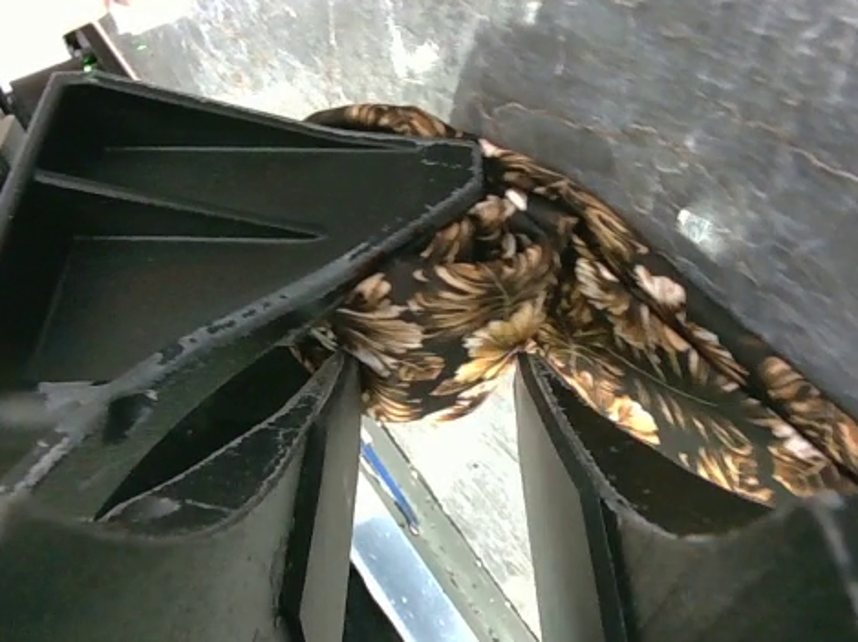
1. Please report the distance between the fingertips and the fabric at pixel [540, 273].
32 millimetres
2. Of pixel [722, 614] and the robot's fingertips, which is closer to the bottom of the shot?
pixel [722, 614]
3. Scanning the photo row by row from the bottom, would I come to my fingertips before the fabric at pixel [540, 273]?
yes
